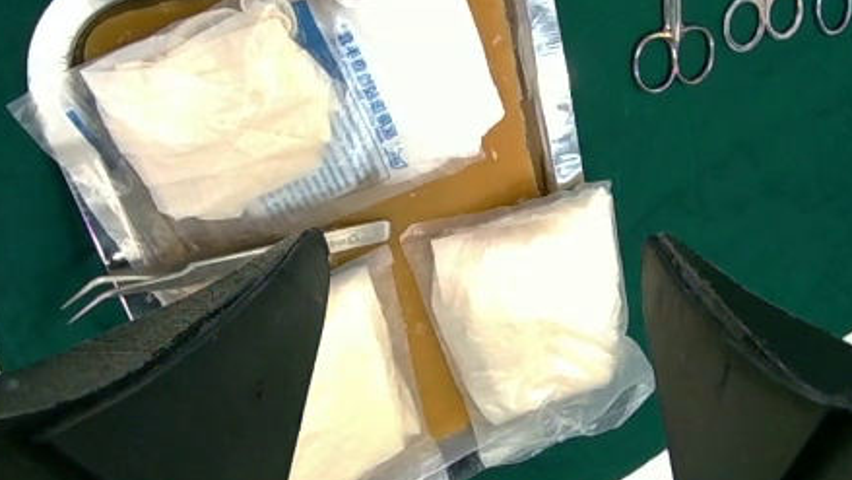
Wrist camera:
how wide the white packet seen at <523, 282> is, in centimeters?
8.3 cm

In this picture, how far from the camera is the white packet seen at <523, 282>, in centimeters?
32.6 cm

